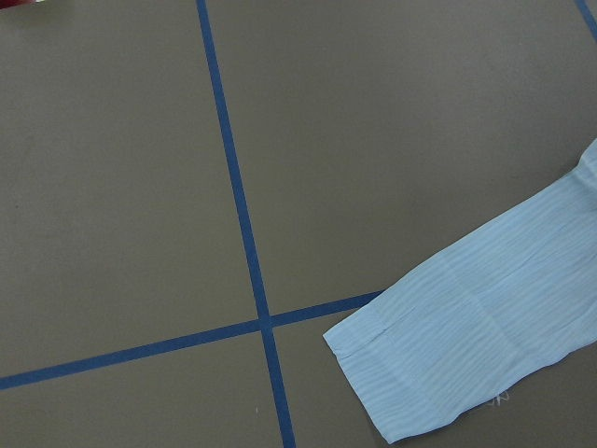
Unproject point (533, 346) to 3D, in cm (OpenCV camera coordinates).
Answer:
(19.8, 10.2, 36.7)

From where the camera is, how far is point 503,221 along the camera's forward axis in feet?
1.308

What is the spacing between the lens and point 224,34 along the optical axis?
0.463 metres

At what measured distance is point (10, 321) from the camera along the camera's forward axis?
15.14 inches

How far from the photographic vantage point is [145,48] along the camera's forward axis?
46.1 cm

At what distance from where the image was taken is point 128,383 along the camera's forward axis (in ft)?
1.207

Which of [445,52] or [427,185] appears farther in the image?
[445,52]

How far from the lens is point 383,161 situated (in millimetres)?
419

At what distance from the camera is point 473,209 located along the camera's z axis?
0.404 metres

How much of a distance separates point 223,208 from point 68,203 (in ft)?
0.489

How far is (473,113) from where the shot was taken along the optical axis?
43.1 centimetres

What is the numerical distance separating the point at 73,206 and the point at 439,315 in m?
0.352

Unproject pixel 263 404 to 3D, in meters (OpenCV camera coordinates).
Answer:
(-0.029, 0.148, 0.361)

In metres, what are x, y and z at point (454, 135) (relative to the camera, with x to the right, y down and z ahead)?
(0.152, -0.089, 0.424)

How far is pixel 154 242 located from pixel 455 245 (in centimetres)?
27.6

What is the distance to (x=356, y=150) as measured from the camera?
1.385 feet

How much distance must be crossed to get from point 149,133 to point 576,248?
41.6cm

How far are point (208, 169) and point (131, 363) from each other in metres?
0.188

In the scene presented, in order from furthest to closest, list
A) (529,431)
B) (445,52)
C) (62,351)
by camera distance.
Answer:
(445,52)
(62,351)
(529,431)

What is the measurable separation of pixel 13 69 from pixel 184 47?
182 mm

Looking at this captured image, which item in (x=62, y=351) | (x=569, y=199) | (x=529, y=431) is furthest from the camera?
(x=569, y=199)

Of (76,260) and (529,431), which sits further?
(76,260)

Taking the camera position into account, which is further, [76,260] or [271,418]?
[76,260]
